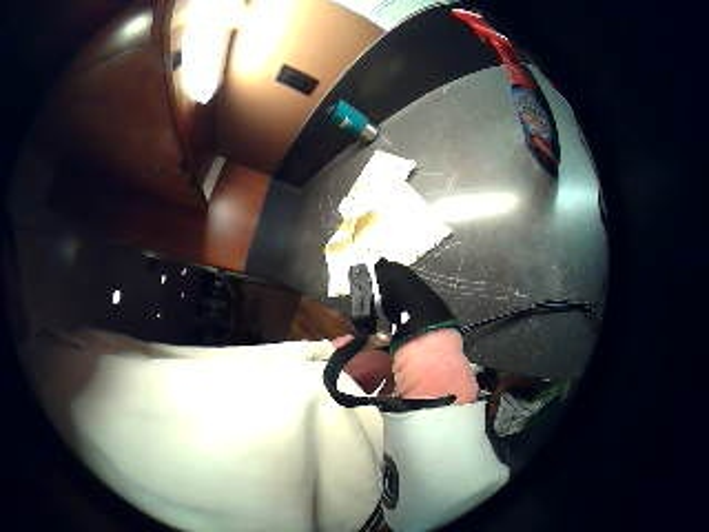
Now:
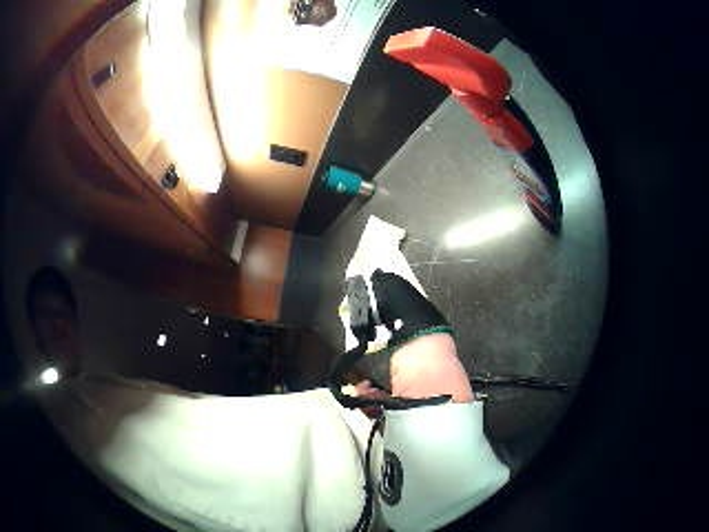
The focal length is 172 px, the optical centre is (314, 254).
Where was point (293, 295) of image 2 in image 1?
[264, 245]
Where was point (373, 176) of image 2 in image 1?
[379, 122]
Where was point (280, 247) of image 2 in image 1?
[256, 191]
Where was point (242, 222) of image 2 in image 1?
[219, 157]
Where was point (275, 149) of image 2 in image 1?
[286, 70]
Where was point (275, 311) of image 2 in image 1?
[243, 260]
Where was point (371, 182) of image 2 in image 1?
[376, 127]
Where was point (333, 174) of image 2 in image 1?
[342, 107]
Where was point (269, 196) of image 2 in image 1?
[258, 127]
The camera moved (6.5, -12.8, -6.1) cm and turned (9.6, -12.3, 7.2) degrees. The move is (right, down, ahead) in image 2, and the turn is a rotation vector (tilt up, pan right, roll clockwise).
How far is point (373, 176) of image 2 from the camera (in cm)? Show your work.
Match in image 1: (379, 122)
Lens distortion: too large to triangulate
Depth ≈ 57.6 cm
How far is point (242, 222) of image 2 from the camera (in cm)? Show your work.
Match in image 1: (219, 157)
Lens distortion: too large to triangulate
Depth ≈ 108.1 cm
